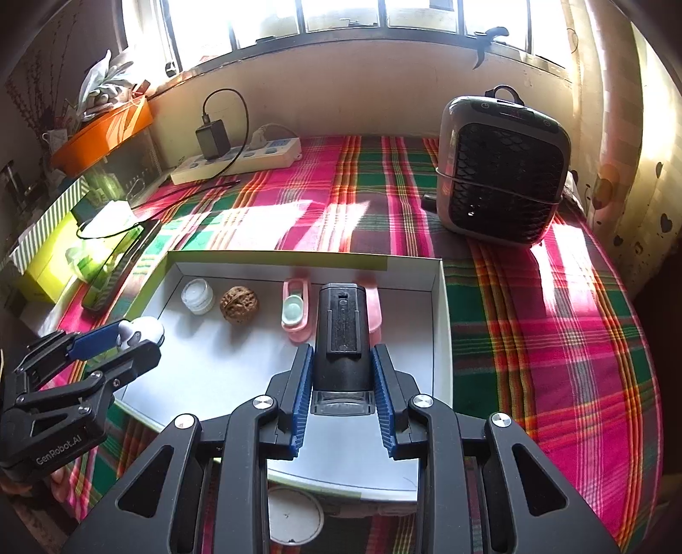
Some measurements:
Ranking the spot at pixel (228,145) and the spot at pixel (462,385) by depth, the farther comes out as the spot at pixel (228,145).
Looking through the camera, the spot at pixel (399,187) is about 300 mm away.
The spot at pixel (162,242) appears at a camera distance of 283 mm.
The z-distance from the camera to the spot at pixel (203,151) is 377 mm.
In this image, the depth of the spot at pixel (188,87) is roughly 357 mm.
